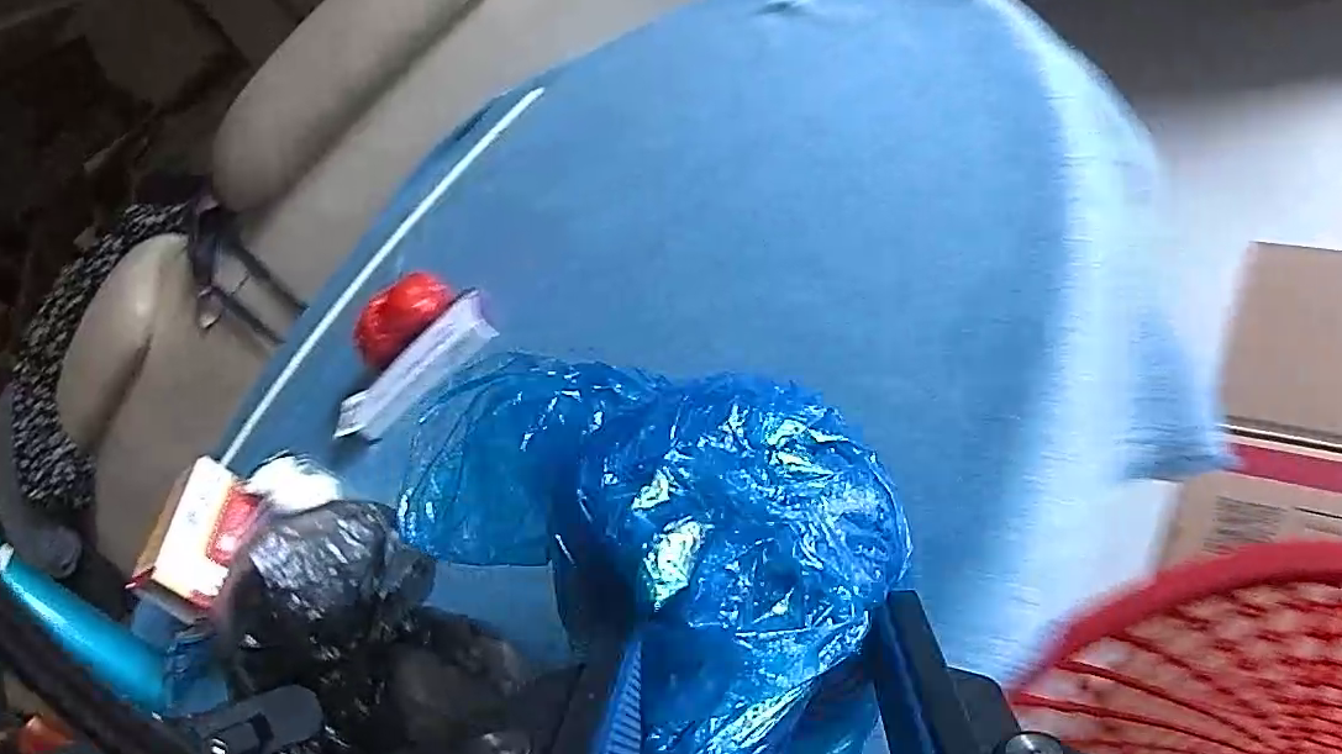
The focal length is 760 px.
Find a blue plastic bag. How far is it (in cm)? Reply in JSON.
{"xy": [741, 518], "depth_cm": 10.3}
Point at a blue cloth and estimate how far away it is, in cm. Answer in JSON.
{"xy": [857, 179], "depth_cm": 29.2}
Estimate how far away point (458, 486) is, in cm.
15.6
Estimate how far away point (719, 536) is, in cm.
10.3
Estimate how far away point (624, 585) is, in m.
0.105
